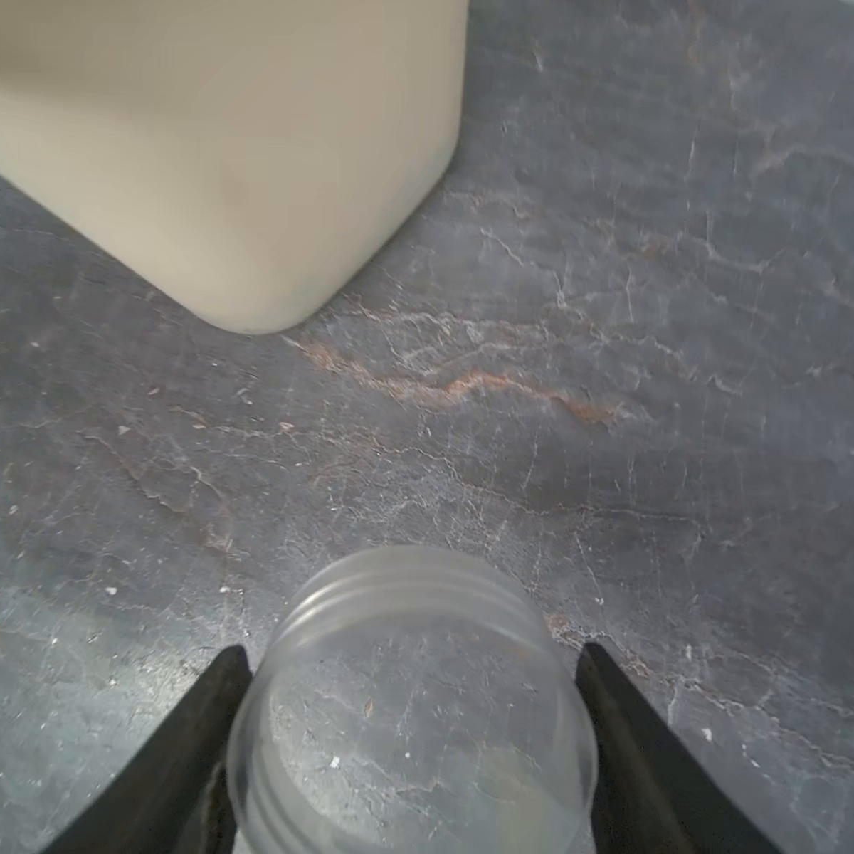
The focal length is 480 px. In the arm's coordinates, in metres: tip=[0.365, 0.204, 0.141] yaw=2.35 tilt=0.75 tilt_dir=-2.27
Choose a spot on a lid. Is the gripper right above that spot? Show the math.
Lid: pixel (409, 739)
Where the gripper would land: (419, 686)
Offset right in the image ≈ -0.001 m
Offset up in the image ≈ -0.004 m
Image right, in the arm's axes = (cos(yaw), sin(yaw)) = (cos(2.35), sin(2.35)) = (-0.703, 0.711)
Image up, in the arm's axes = (-sin(yaw), cos(yaw)) = (-0.711, -0.703)
Move = offset right × image right + offset up × image up = -0.001 × (-0.703, 0.711) + (-0.004) × (-0.711, -0.703) = (0.004, 0.002) m
Target = tip + move = (0.365, 0.204) + (0.004, 0.002) = (0.369, 0.206) m
Distance to move = √(0.004² + 0.002²) = 0.004 m
Lined up (within 0.02 m)? 0.004 < 0.02, so yes
